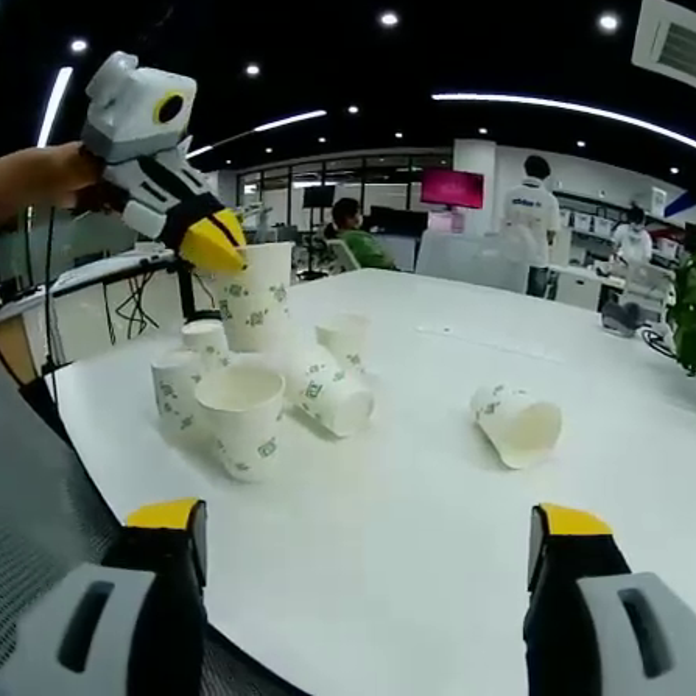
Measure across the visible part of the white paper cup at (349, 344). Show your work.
Actual size ≈ 5.0 cm
Edge pixels: (323, 344), (365, 344)
Size in pixels = 365 - 323 = 42 px
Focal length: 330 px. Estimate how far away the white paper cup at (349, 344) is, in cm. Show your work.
Distance = focal length · actual size / size in pixels = 330 · 5.0 / 42 = 39.3 cm
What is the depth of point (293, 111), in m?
3.847
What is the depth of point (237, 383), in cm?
26.5
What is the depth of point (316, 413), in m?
0.315
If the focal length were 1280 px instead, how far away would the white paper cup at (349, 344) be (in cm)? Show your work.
Distance = focal length · actual size / size in pixels = 1280 · 5.0 / 42 = 152.4 cm
